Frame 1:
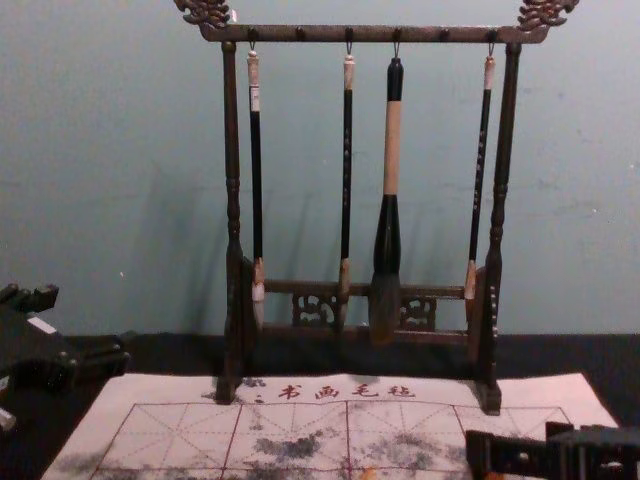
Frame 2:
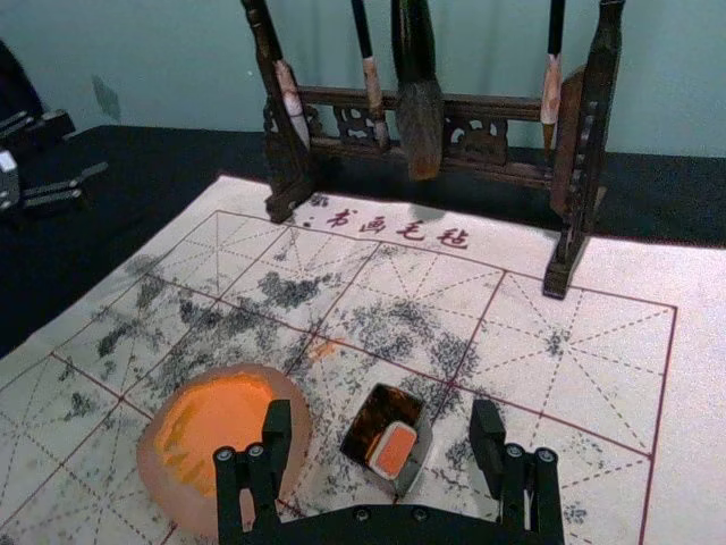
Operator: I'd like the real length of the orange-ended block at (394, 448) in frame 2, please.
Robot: Approx. 0.020 m.
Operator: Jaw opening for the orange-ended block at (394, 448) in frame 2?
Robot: Approx. 0.012 m.
